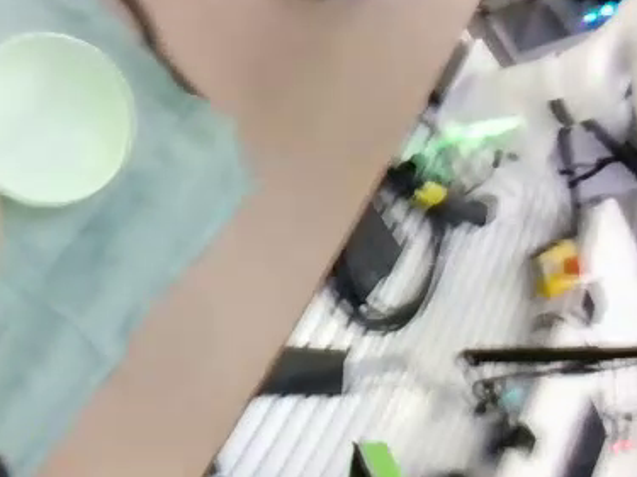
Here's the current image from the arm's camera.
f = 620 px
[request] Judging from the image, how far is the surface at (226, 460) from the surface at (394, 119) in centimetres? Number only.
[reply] 41
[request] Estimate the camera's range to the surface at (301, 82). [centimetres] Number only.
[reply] 58
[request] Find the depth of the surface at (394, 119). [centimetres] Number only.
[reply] 66
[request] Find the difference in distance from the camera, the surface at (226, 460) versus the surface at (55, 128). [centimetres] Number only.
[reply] 25
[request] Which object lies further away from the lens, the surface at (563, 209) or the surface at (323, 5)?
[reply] surface at (563, 209)
